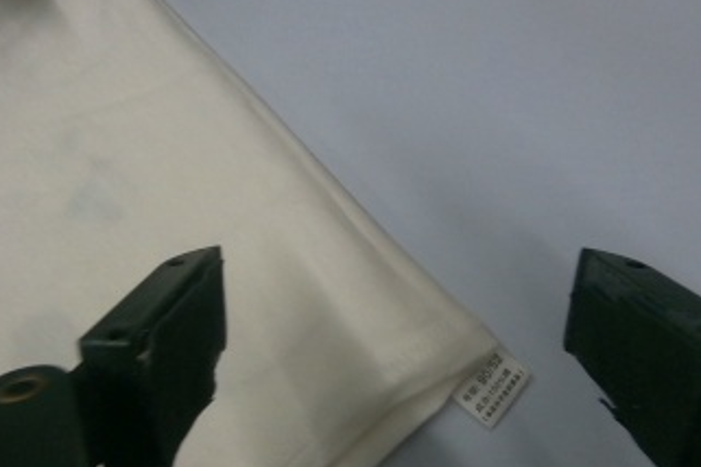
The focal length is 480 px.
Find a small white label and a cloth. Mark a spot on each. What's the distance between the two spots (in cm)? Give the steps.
Small white label: at (485, 393), depth ≈ 12.8 cm
Cloth: at (92, 158), depth ≈ 18.0 cm
Difference in the image plane ≈ 15.4 cm
Depth difference = 18.0 - 12.8 = 5.2 cm
Straight-line distance = sqrt(difference in the image plane^2 + depth difference^2) = sqrt(15.4^2 + 5.2^2) = 16.3 cm
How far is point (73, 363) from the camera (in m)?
0.14
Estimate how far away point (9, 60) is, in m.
0.21
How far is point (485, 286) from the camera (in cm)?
14.2
